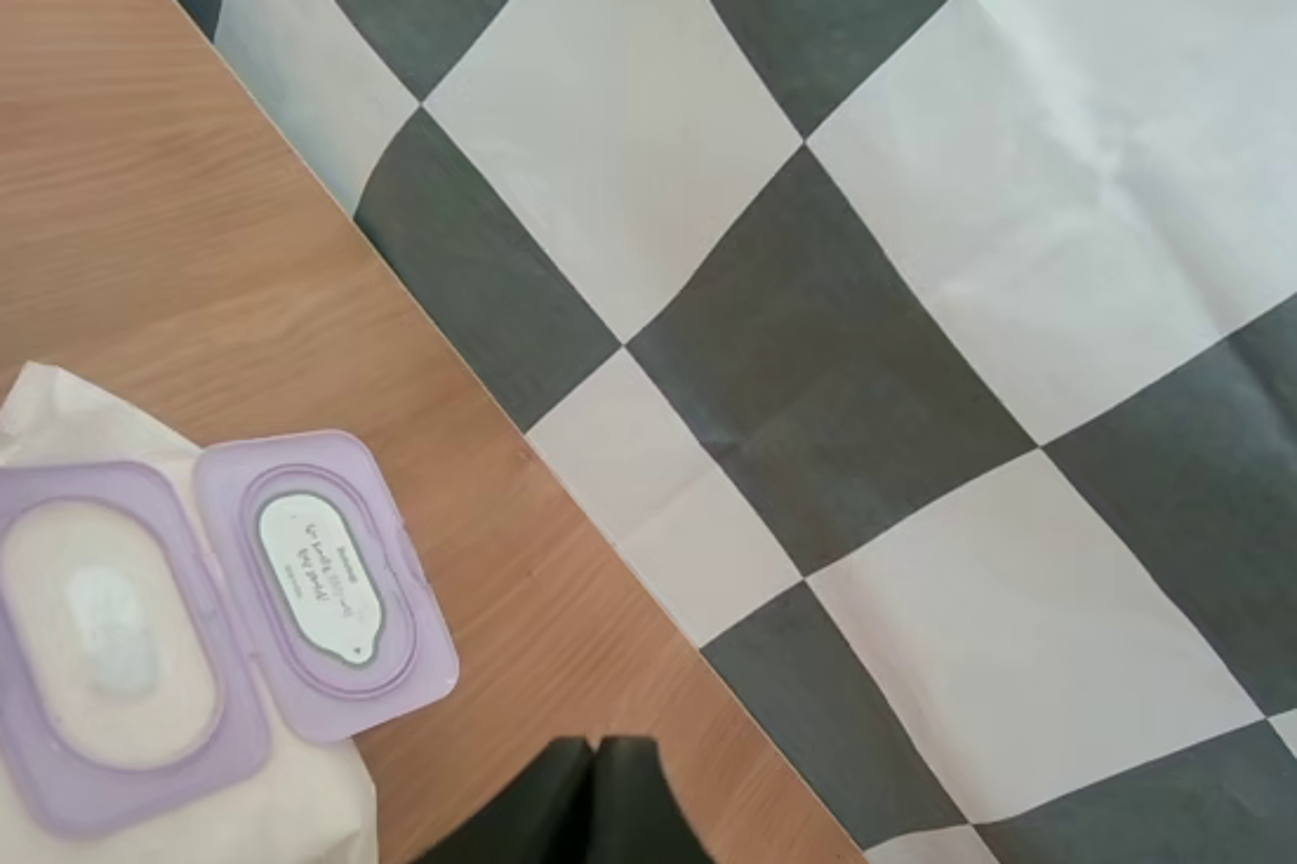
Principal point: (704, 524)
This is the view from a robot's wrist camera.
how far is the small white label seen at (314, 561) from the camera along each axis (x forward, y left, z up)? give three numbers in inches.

(12.7, 5.5, -0.5)

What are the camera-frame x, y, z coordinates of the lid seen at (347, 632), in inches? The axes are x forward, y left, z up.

(12.7, 5.0, -1.5)

